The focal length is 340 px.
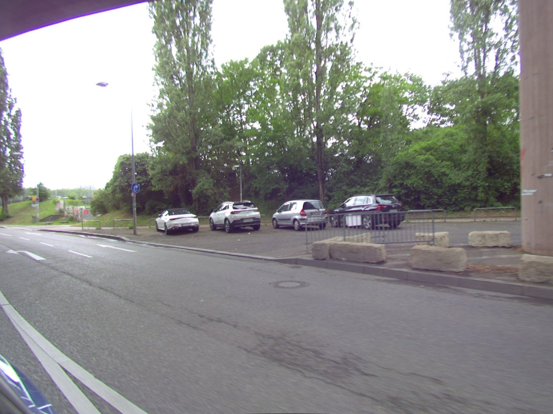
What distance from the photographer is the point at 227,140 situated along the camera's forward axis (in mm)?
31985

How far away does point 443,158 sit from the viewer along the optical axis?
80.3ft

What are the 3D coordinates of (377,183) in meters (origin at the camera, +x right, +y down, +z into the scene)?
(7.75, -1.79, 26.18)

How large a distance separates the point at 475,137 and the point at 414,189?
229 inches

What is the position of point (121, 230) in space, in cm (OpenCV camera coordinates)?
(-1169, 170, 2660)

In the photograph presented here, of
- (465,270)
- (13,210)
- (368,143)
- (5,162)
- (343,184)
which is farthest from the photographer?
(13,210)

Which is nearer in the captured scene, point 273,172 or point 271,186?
point 271,186

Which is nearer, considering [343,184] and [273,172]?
[343,184]

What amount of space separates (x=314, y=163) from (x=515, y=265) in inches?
782

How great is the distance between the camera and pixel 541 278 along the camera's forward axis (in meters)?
5.92

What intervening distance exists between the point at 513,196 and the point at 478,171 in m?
2.72

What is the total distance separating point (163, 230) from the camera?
824 inches

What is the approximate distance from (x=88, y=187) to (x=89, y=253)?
237 ft

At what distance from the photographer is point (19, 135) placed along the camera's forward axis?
52.1m

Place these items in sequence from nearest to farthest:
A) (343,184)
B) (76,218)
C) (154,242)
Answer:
(154,242)
(343,184)
(76,218)

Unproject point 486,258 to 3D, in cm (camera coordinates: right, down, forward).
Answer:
(498, 118, 800)

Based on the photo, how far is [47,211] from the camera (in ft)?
168

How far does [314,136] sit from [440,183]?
9.72 meters

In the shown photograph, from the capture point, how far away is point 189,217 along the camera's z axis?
19.8 m

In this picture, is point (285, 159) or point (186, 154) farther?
point (186, 154)

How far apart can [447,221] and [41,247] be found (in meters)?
20.5

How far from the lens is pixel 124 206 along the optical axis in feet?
116

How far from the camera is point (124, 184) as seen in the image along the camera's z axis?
3127cm
